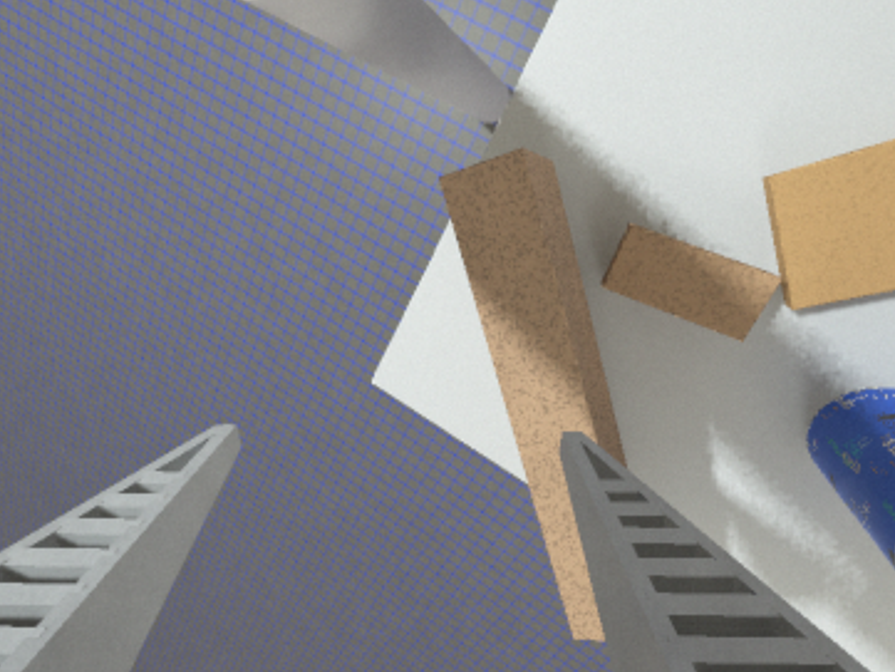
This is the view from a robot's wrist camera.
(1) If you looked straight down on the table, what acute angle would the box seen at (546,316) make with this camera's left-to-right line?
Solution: 72 deg
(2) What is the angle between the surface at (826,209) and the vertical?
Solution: 90 deg
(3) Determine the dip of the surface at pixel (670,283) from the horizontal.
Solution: 0 deg
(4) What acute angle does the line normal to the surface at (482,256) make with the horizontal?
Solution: 90 deg
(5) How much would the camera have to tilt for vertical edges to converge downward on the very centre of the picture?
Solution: 26 deg
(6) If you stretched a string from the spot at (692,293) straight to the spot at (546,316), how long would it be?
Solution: 13.9 centimeters
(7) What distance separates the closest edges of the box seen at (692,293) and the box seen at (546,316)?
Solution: 1.3 centimeters
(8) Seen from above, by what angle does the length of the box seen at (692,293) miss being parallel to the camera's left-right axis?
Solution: 18 deg
